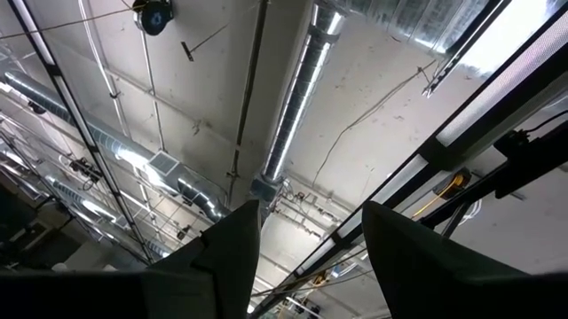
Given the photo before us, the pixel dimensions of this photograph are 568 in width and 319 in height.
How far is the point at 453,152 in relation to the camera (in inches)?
50.41

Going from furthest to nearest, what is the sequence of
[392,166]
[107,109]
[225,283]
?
[107,109], [392,166], [225,283]

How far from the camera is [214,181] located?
12.597 feet

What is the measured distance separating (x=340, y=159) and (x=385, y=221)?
265.3 cm

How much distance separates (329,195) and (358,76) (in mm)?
1428

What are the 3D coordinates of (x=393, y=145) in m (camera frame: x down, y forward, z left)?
(-0.135, 2.347, -0.876)

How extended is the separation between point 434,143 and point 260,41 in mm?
1467

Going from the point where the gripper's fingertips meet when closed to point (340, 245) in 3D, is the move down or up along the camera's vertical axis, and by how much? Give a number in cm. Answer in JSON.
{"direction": "down", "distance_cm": 61.6}

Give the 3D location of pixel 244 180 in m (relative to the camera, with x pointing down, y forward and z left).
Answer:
(0.223, 3.543, 0.517)

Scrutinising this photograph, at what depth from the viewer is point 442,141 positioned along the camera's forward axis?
1.316 metres

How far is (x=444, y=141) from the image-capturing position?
4.274ft

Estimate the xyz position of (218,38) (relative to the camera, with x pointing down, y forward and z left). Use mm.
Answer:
(-991, 2290, 542)

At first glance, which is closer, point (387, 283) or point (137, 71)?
point (387, 283)

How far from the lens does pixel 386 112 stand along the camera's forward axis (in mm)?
2174

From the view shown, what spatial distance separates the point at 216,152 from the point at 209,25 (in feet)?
4.965

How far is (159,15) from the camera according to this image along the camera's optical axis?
218.9 centimetres

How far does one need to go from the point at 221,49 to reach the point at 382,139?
4.977ft

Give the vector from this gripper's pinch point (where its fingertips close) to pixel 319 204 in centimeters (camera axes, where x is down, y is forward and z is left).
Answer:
(46.0, 316.7, -37.0)

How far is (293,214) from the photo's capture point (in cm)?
360.9

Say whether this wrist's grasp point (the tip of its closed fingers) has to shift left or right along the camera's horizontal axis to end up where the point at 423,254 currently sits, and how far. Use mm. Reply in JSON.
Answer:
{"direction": "right", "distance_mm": 22}

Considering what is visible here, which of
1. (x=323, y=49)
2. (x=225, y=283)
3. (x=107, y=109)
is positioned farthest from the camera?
(x=107, y=109)

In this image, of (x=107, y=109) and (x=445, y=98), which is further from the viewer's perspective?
(x=107, y=109)

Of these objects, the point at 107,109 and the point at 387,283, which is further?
the point at 107,109

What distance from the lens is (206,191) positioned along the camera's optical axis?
146.97 inches

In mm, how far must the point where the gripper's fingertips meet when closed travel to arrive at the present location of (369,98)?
2187

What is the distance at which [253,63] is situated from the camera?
2297 mm

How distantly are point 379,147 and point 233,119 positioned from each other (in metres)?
1.417
